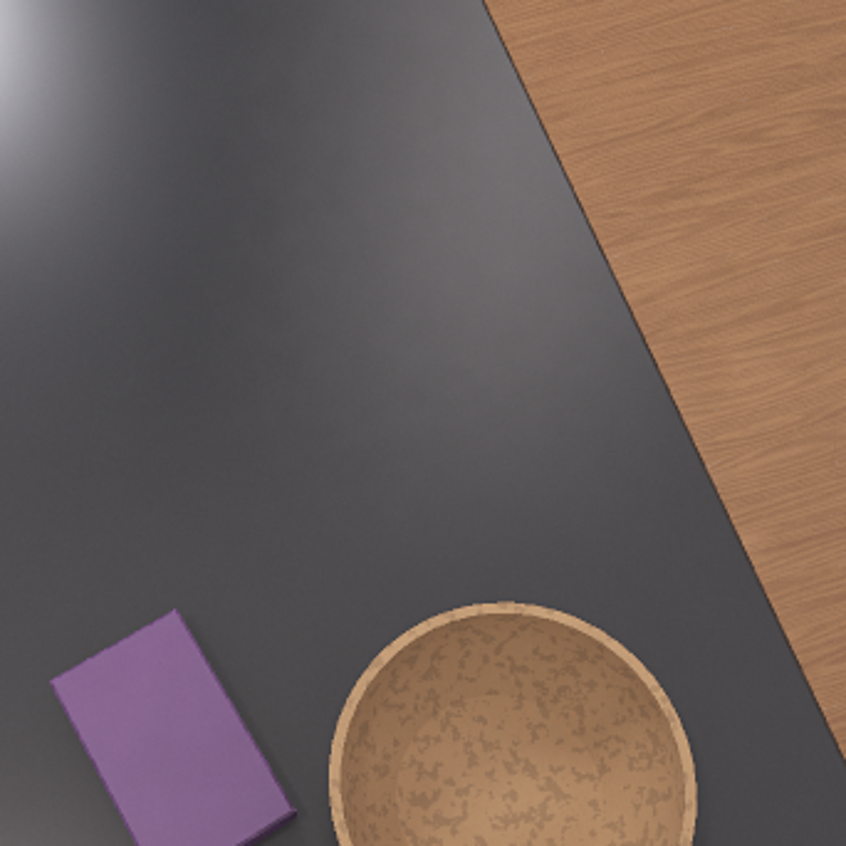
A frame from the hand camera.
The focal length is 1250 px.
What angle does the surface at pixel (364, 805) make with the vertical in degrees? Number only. 34
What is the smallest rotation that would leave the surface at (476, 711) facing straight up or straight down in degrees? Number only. 1
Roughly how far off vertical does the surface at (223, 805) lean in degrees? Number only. 90
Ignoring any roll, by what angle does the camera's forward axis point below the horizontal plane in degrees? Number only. 64
